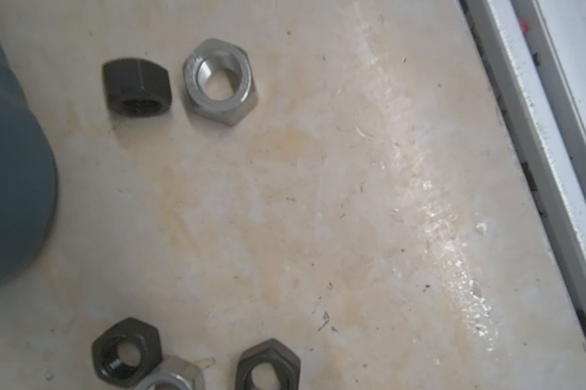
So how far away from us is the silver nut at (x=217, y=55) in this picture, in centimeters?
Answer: 12.7 cm
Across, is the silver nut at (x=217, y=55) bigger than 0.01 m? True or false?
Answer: True
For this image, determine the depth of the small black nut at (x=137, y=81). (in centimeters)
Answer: 11.7 cm
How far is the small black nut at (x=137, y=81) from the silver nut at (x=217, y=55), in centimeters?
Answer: 2.9 cm
